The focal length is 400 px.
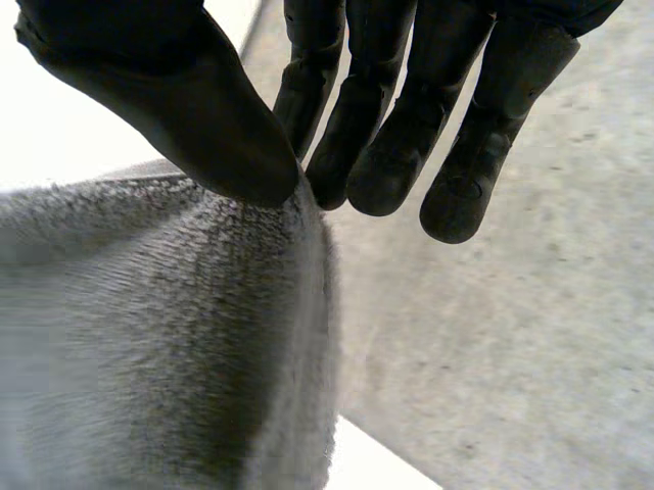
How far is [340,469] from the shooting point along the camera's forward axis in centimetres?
55.1

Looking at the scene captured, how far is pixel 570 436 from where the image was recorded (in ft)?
1.76

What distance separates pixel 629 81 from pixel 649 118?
6.3 centimetres

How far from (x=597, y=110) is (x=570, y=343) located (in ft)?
1.10

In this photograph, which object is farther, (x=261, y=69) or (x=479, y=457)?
(x=261, y=69)

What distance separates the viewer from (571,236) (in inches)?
22.47

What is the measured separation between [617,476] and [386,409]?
1.027 ft

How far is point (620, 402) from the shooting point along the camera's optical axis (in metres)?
0.52

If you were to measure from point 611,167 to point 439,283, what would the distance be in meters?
0.29

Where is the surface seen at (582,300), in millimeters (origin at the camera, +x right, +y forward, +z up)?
(360, 553, -82)

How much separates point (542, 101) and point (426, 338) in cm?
41.2

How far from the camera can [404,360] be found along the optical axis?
66.5 cm

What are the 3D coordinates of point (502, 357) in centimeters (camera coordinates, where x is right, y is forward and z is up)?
(26.5, 59.4, -17.2)

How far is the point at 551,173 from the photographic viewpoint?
596mm

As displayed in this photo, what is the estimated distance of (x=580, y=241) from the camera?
1.851 ft

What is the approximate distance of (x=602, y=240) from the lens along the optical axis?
1.811 ft

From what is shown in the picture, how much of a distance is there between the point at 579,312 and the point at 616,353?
0.07 meters

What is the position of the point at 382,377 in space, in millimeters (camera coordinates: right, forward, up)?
(100, 679, -229)

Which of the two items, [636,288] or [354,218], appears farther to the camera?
[354,218]

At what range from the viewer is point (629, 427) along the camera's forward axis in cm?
50.8
